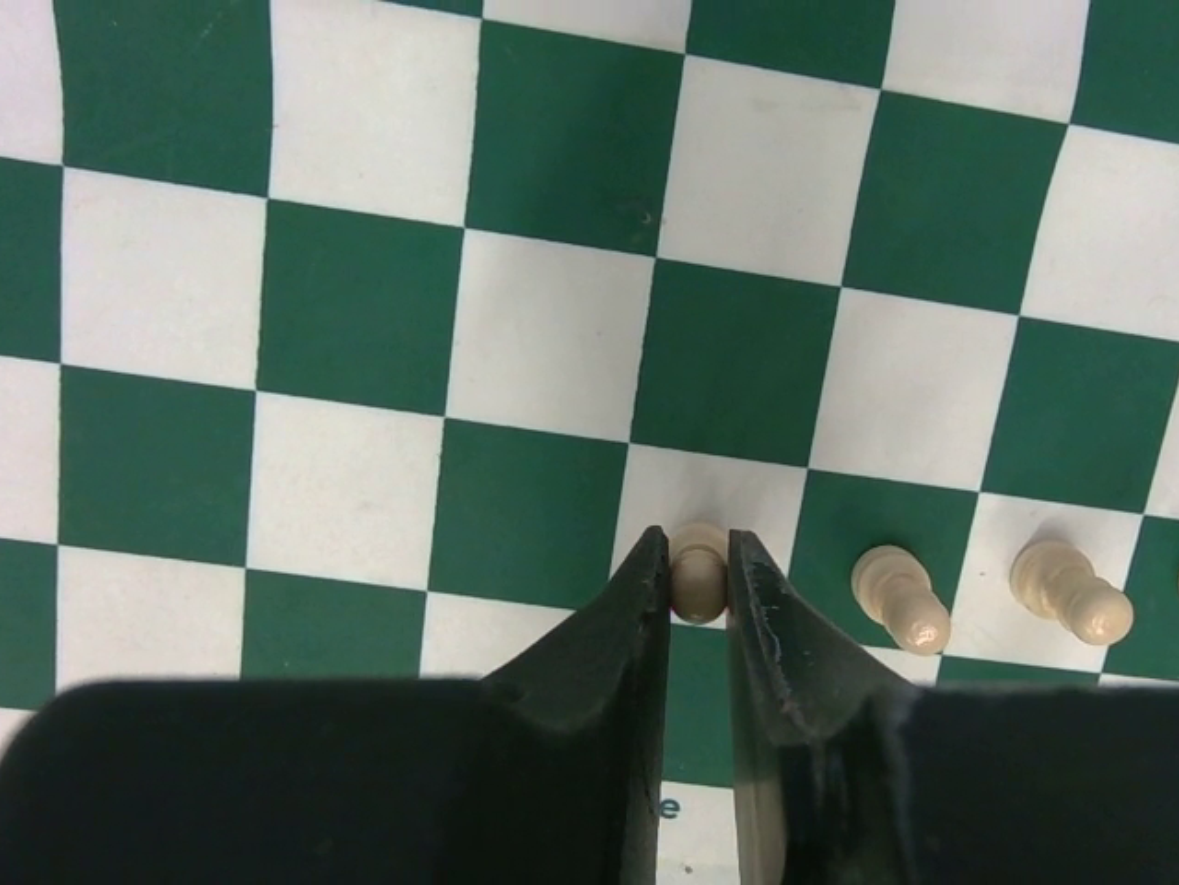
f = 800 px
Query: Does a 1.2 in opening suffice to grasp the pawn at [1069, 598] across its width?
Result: Yes.
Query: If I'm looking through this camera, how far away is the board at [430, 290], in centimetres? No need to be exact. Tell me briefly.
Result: The range from the camera to the board at [430, 290] is 15 cm.
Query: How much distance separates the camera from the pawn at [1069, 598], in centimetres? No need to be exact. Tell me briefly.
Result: In this image, the depth of the pawn at [1069, 598] is roughly 15 cm.
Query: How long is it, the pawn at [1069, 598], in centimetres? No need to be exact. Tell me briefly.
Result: The true length of the pawn at [1069, 598], not its pixel size, is 3 cm.
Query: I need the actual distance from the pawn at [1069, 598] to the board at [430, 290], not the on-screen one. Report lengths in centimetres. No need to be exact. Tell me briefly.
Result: A string stretched from the pawn at [1069, 598] to the board at [430, 290] would measure 14 cm.
